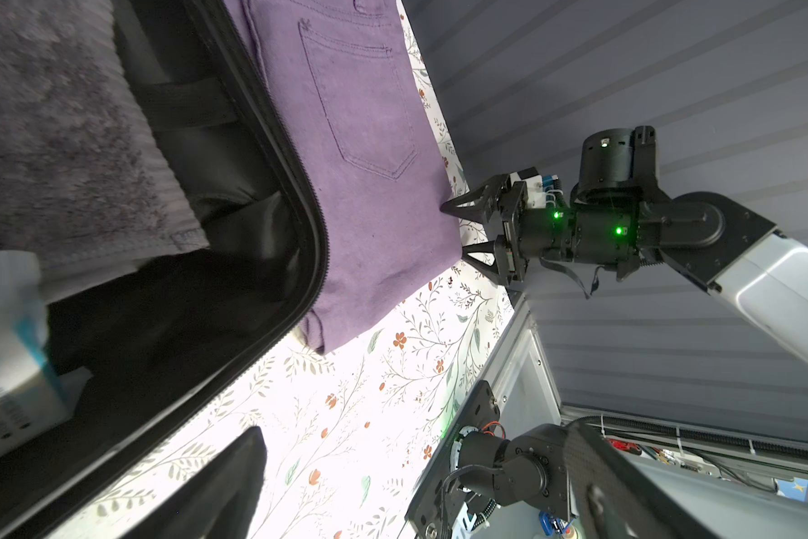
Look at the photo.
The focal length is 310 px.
Can you tell me if the grey garment at (84,201) is right or left of the purple garment at (329,44) in this shot?
Left.
To get to the grey garment at (84,201), does the purple garment at (329,44) need to travel up or down in the frame?
Down.
The purple garment at (329,44) is where the grey garment at (84,201) needs to go. Does it have to move closer to the camera or farther from the camera?
Farther.
